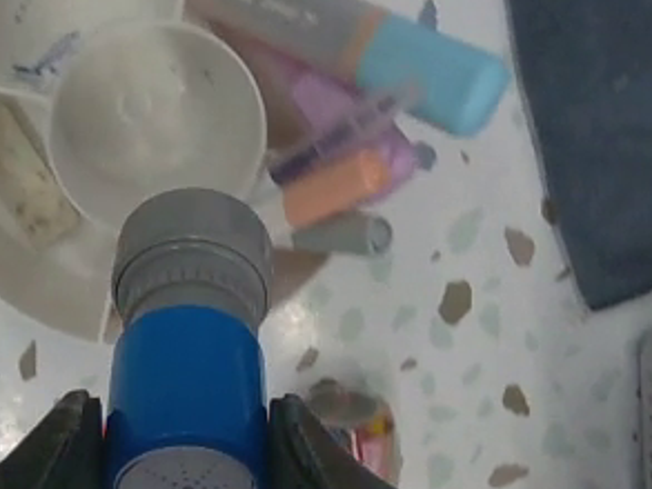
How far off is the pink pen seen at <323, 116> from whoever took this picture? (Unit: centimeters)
27.2 centimeters.

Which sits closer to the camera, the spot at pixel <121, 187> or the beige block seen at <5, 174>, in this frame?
The spot at pixel <121, 187>.

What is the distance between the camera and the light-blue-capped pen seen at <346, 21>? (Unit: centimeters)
26.3 centimeters.

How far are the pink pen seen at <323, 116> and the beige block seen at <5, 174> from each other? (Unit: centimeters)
11.9 centimeters.

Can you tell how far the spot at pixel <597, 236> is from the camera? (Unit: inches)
16.1 inches.

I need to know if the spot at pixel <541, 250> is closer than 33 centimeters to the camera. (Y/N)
N.

